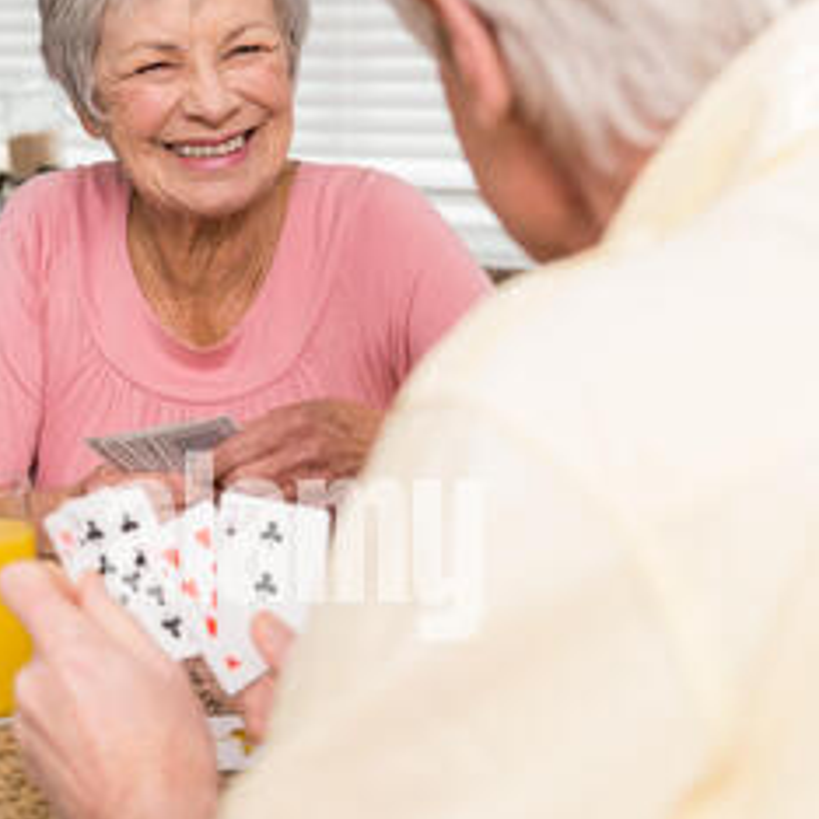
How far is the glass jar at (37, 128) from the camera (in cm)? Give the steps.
Edge pixels: (30, 76), (37, 174)
Real size ≈ 21.4 cm
Size in the image = sqrt((37 - 30)^2 + (174 - 76)^2) = 98 px
Focal length ≈ 1840 px
Distance from the camera = focal length * real size / size in the image = 1840 * 21.4 / 98 = 401.8 cm
